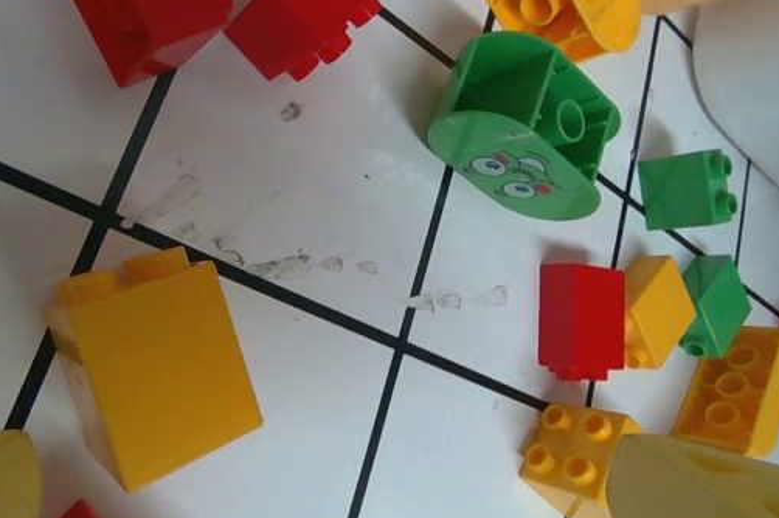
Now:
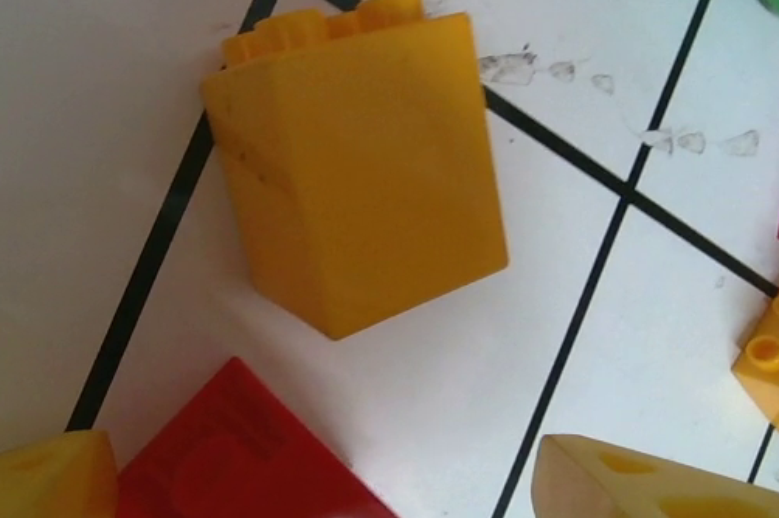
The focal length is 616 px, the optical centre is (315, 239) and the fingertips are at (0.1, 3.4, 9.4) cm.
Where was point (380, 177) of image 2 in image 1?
[155, 378]
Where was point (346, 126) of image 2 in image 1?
[128, 347]
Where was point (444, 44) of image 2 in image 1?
[196, 285]
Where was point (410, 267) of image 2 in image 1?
[181, 436]
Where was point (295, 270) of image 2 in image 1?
[103, 442]
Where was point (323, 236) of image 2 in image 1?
[114, 421]
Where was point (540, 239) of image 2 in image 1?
[330, 390]
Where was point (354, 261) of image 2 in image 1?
[138, 436]
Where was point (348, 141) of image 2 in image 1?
[130, 357]
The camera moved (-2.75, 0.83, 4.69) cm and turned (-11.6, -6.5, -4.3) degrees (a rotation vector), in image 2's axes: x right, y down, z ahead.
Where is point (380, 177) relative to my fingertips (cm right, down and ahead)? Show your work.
Same point in image 1: (155, 378)
Lens distortion: small
Corrected for the turn = (155, 378) rotated by (11.6, 6.5, 4.3) degrees = (226, 240)
Shift in x = 226 - 380 = -154 px
Pixels from centre = 226 - 315 = -89 px
Depth = (focal length × move right - pixels from centre × move ahead) / shift = (616 × (-2.75) - (-89) × 4.69) / (-154) = (-1694 - (-417.41)) / (-154) = -1276.59 / (-154) = 8.3 cm
Right of the camera = (x - centre x) × depth / focal length = (380 - 315) × 8.3 / 616 = 0.9 cm
Down from the camera = (y - centre y) × depth / focal length = (177 - 239) × 8.3 / 616 = -0.8 cm
From the fingertips = (right, down, depth) - fingertips = (0.9, -0.8, 8.3) - (0.1, 3.4, 9.4) = (0.8, -4.2, -1.1) cm
Between the fingers? no
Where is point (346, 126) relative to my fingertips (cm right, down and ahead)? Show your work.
Same point in image 1: (128, 347)
Lens distortion: small
Corrected for the turn = (128, 347) rotated by (11.6, 6.5, 4.3) degrees = (201, 209)
Shift in x = 201 - 346 = -145 px
Pixels from centre = 201 - 315 = -114 px
Depth = (focal length × move right - pixels from centre × move ahead) / shift = (616 × (-2.75) - (-114) × 4.69) / (-145) = (-1694 - (-534.66)) / (-145) = -1159.34 / (-145) = 8.0 cm
Right of the camera = (x - centre x) × depth / focal length = (346 - 315) × 8.0 / 616 = 0.4 cm
Down from the camera = (y - centre y) × depth / focal length = (126 - 239) × 8.0 / 616 = -1.5 cm
From the fingertips = (right, down, depth) - fingertips = (0.4, -1.5, 8.0) - (0.1, 3.4, 9.4) = (0.3, -4.9, -1.4) cm
Between the fingers? no
